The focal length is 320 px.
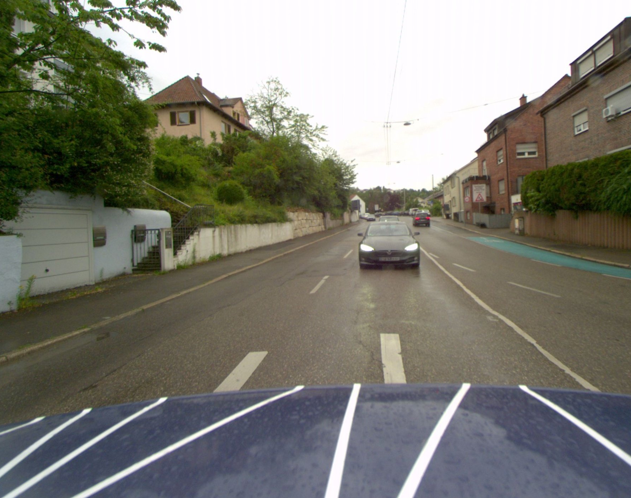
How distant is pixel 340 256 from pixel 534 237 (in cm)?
1247

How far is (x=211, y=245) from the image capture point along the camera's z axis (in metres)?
14.3

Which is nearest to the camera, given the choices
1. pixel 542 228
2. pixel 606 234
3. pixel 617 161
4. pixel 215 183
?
pixel 617 161

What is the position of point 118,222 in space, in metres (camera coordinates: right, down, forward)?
(-6.15, -0.89, 11.20)

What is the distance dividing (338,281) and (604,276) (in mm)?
7582

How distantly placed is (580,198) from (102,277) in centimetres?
1818

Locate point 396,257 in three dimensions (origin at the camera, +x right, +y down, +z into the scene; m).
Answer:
(2.54, 0.26, 9.70)

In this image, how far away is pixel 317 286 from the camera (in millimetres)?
8408

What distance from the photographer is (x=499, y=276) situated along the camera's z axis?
27.6ft

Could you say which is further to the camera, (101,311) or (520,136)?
(520,136)

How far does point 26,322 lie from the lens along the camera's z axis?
7030 mm

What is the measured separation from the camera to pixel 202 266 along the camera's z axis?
1354cm

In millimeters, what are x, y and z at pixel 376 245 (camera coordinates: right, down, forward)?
(2003, -122, 10163)

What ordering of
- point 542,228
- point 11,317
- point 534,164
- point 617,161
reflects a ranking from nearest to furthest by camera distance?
1. point 11,317
2. point 617,161
3. point 542,228
4. point 534,164

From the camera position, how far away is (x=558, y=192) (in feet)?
45.6

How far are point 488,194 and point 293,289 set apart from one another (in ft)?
99.5

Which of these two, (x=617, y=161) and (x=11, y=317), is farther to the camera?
(x=617, y=161)

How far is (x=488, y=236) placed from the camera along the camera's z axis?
21.5 meters

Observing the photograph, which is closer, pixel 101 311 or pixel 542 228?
pixel 101 311

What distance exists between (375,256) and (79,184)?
27.3 feet

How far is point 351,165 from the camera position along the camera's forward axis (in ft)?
159

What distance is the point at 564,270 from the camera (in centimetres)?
917

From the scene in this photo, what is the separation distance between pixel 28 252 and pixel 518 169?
99.1 ft
